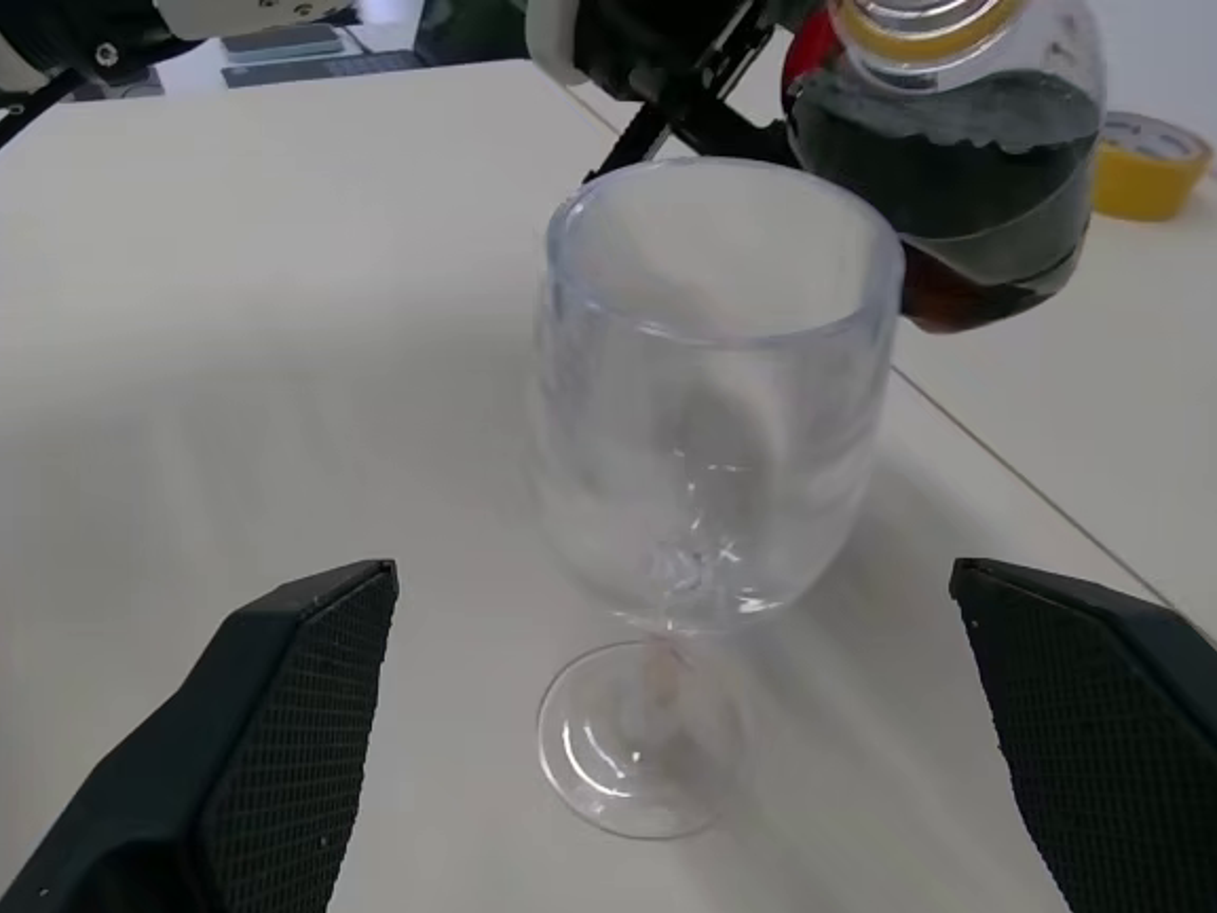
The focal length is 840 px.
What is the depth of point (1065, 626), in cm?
7.9
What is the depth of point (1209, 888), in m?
0.061
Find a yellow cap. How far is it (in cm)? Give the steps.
Position in the image: (899, 30)
Endpoints: (844, 30), (998, 30)
Apparent span = 998 − 844 = 154 px
True span ≈ 2.7 cm
Distance = focal length × true span / apparent span = 840 × 2.7 / 154 = 14.7 cm
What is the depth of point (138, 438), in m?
0.336
